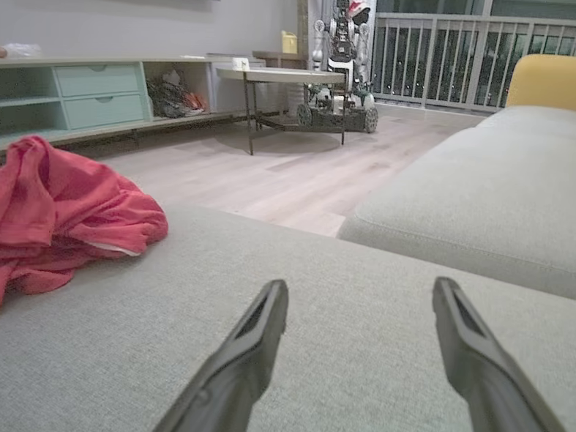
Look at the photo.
Depth-wise, which is further back, the spot at <242, 374> or the spot at <300, 86>?
1: the spot at <242, 374> 2: the spot at <300, 86>

2: the spot at <300, 86>

checking depth order, the spot at <149, 184> or the spot at <208, 76> nearer the camera?
1: the spot at <149, 184> 2: the spot at <208, 76>

1: the spot at <149, 184>

Hey, which is nearer the camera, the spot at <67, 265> or the spot at <69, 124>?
1: the spot at <67, 265> 2: the spot at <69, 124>

1: the spot at <67, 265>

Has the spot at <425, 266> got more than 0.8m of space between it and the camera?
1: No 2: Yes

1: No

